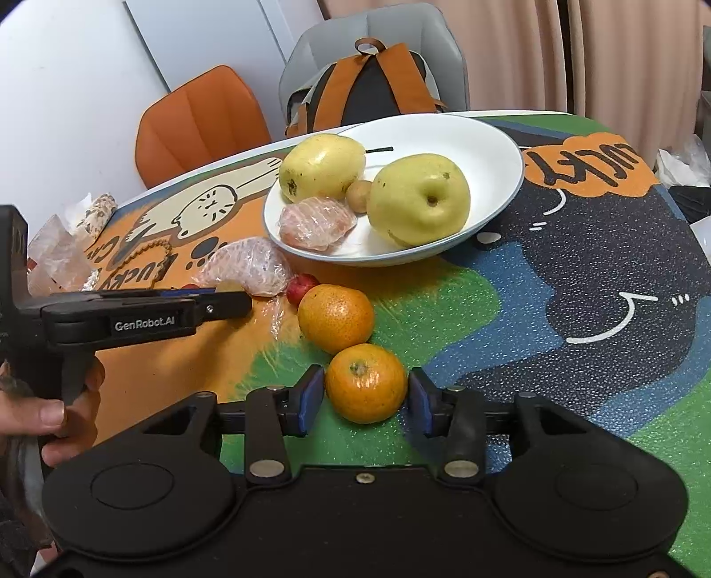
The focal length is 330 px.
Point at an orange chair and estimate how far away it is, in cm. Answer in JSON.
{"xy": [200, 125], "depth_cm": 91.9}
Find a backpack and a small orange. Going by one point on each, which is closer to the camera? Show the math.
Backpack: at (373, 85), depth ≈ 58.9 cm
Small orange: at (365, 383), depth ≈ 12.9 cm
Depths: 12.9 < 58.9
Closer: small orange
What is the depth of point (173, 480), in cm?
4.7
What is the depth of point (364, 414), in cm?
13.1
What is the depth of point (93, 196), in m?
0.73
